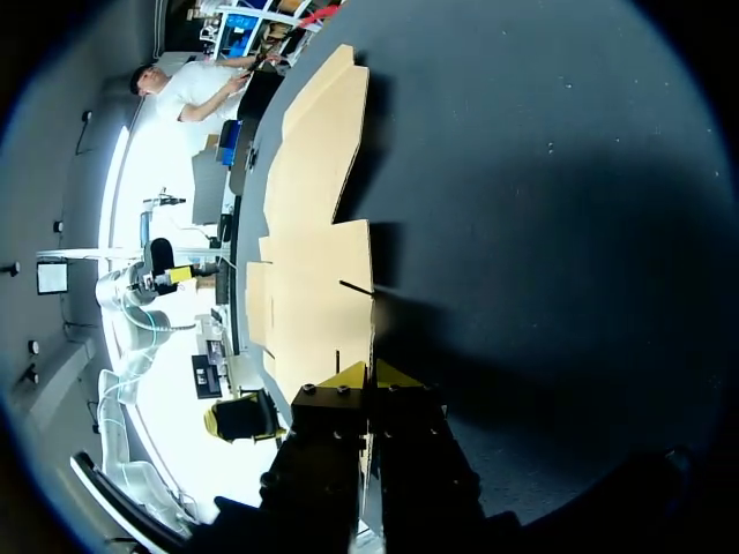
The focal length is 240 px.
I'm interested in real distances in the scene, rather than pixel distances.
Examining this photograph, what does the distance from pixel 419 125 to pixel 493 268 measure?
0.083 m

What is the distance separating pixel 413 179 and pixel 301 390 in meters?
0.106

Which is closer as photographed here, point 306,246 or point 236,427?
point 306,246

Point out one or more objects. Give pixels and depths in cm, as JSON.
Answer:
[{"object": "flat box", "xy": [312, 231], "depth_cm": 18.5}]

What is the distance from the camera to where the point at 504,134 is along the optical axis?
72 millimetres

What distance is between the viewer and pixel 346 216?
158 mm

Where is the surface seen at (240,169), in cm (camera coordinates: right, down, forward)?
(-97.0, -80.1, 147.7)

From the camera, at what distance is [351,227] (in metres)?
0.142

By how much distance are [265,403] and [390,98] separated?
276.7cm

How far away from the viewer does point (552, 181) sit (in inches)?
2.37

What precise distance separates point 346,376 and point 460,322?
0.051m

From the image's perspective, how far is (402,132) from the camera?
117 mm

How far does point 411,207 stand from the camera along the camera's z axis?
0.372 ft

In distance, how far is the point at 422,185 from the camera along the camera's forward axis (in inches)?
4.24

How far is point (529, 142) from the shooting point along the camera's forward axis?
0.212ft

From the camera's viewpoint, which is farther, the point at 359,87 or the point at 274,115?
the point at 274,115

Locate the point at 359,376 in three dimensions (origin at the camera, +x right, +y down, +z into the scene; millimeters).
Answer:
(-5, 41, 95)

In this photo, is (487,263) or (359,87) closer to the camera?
(487,263)
